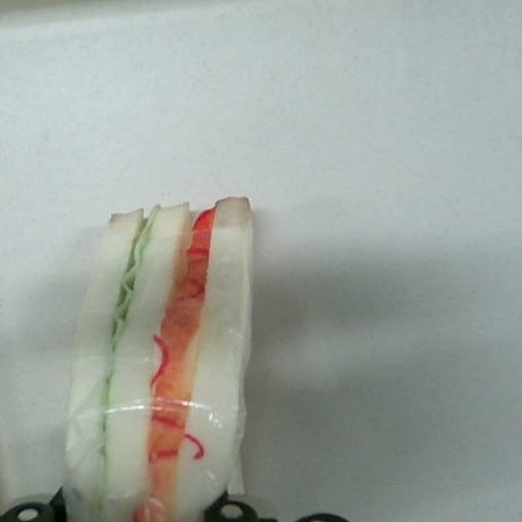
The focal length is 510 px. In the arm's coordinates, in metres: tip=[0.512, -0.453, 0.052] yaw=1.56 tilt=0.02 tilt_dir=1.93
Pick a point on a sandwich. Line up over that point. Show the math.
Sandwich: at (159, 379)
Where the gripper would land: (155, 471)
Gap right in the image ≈ 0.004 m
Gap up in the image ≈ 0.038 m
Image right, in the arm's axes = (cos(yaw), sin(yaw)) = (cos(1.56), sin(1.56)) = (0.011, 1.000)
Image up, in the arm's axes = (-sin(yaw), cos(yaw)) = (-1.000, 0.011)
Move = gap right * image right + gap up * image up = 0.004 * (0.011, 1.000) + 0.038 * (-1.000, 0.011) = (-0.038, 0.004) m
Target = tip + move = (0.512, -0.453) + (-0.038, 0.004) = (0.474, -0.449) m
Distance to move = sqrt((-0.038)^2 + 0.004^2) = 0.038 m
Already lined up (within 0.02 m)? 0.038 >= 0.02, so no
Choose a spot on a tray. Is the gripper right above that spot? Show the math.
Tray: at (428, 247)
Where the gripper would land: (155, 471)
Gap right in the image ≈ 0.107 m
Gap up in the image ≈ 0.067 m
Image right, in the arm's axes = (cos(yaw), sin(yaw)) = (cos(1.56), sin(1.56)) = (0.011, 1.000)
Image up, in the arm's axes = (-sin(yaw), cos(yaw)) = (-1.000, 0.011)
Move = gap right * image right + gap up * image up = 0.107 * (0.011, 1.000) + 0.067 * (-1.000, 0.011) = (-0.066, 0.108) m
Target = tip + move = (0.512, -0.453) + (-0.066, 0.108) = (0.446, -0.345) m
Distance to move = sqrt((-0.066)^2 + 0.108^2) = 0.127 m
Lined up (within 0.02 m)? 0.127 >= 0.02, so no
